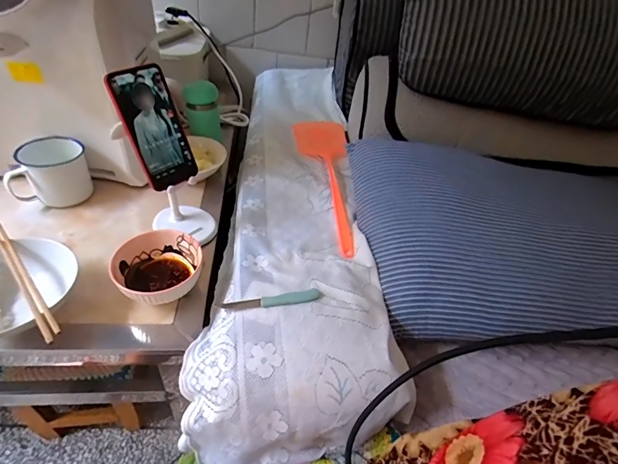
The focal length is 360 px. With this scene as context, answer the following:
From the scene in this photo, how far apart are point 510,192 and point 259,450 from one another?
0.685 meters

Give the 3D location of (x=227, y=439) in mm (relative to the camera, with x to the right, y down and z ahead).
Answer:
(-98, 250, 432)

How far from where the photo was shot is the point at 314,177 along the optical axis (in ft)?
2.540

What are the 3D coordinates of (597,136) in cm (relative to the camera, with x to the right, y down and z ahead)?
(64.5, -21.3, 80.4)

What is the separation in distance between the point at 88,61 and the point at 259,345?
481 mm

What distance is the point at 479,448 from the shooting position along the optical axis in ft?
0.900

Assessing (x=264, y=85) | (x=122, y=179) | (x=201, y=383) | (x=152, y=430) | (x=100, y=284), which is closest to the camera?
(x=201, y=383)

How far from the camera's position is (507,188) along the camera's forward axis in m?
0.761

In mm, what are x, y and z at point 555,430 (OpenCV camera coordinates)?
(157, 126, 229)

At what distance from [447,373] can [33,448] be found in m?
0.903

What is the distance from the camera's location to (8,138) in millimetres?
608

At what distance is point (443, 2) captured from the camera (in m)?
0.637

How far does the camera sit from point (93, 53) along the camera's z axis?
0.522m

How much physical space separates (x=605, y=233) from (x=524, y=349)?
36.6cm

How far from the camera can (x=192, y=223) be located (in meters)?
0.622

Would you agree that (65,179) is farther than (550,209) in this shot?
No

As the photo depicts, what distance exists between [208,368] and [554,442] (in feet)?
1.116

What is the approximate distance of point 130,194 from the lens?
683 millimetres

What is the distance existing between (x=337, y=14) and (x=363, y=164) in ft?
1.510

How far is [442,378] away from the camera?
22.25 inches

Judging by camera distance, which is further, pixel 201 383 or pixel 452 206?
pixel 452 206

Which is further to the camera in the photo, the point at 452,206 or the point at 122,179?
the point at 452,206

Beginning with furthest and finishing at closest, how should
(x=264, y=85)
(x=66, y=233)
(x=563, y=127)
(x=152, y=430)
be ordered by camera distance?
1. (x=264, y=85)
2. (x=152, y=430)
3. (x=563, y=127)
4. (x=66, y=233)
